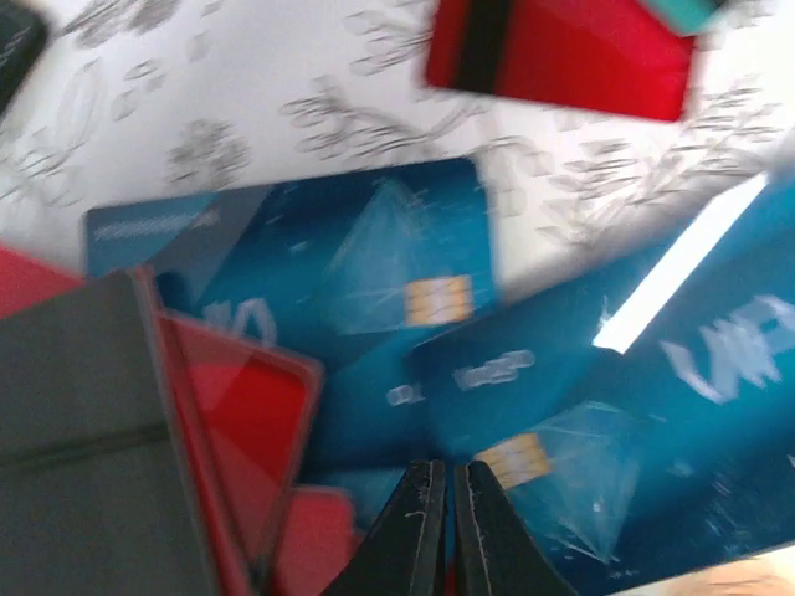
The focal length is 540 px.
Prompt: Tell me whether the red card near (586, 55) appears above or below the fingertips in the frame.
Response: Above

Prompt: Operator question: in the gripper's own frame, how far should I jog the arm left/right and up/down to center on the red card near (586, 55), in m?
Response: Right: 0.026 m, then up: 0.070 m

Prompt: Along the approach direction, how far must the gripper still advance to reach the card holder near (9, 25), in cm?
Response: Roughly 6.1 cm

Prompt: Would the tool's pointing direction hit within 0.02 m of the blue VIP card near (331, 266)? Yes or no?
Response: No

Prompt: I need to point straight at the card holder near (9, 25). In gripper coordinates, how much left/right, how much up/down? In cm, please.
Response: Left: 10.0 cm, then up: 7.6 cm

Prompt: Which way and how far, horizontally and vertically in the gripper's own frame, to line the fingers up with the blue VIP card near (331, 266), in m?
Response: Left: 0.023 m, then up: 0.033 m

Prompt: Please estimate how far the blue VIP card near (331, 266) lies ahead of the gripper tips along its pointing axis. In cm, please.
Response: Roughly 2.5 cm

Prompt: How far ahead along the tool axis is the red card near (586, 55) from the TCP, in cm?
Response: Roughly 4.3 cm

